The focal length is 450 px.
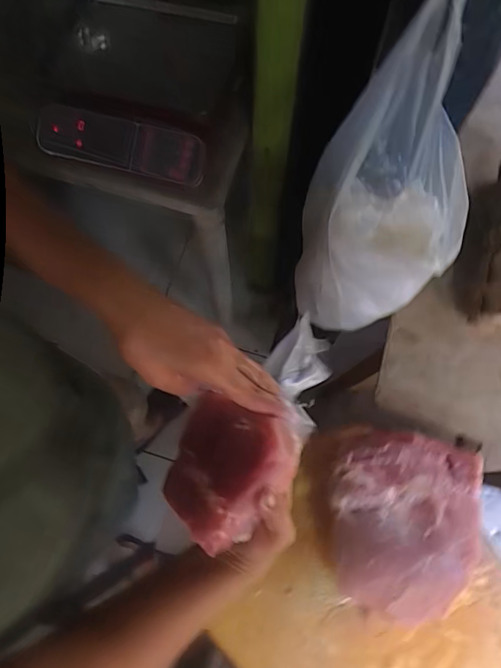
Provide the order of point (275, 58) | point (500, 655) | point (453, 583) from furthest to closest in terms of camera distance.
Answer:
point (275, 58)
point (500, 655)
point (453, 583)

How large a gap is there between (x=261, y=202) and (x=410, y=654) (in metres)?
0.877

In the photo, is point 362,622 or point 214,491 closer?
point 214,491

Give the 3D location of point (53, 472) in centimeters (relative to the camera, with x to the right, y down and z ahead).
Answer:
(-15.0, 10.5, 33.9)

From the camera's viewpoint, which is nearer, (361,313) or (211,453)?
(211,453)

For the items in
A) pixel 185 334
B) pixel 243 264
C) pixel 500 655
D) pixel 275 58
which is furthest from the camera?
pixel 243 264

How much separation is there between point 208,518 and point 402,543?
230mm

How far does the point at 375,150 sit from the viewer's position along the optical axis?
0.579 metres

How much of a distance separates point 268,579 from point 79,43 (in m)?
1.240

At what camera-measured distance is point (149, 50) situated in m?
1.095

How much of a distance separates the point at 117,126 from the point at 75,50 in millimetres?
517

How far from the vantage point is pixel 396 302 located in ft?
1.850

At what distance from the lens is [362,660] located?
55.0cm

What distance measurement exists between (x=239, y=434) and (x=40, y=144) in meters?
0.724

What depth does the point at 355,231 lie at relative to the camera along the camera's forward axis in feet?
1.748

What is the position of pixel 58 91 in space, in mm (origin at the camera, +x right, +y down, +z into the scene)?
(-336, -425, 782)

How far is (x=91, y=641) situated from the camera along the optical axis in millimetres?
361

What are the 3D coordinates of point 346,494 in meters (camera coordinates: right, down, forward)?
(0.106, 0.179, 0.497)

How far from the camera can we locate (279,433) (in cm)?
36.5

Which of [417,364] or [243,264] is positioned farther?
[243,264]

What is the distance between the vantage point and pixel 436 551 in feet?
1.509

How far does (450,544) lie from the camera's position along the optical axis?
18.41 inches

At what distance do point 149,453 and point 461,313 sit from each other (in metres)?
1.018
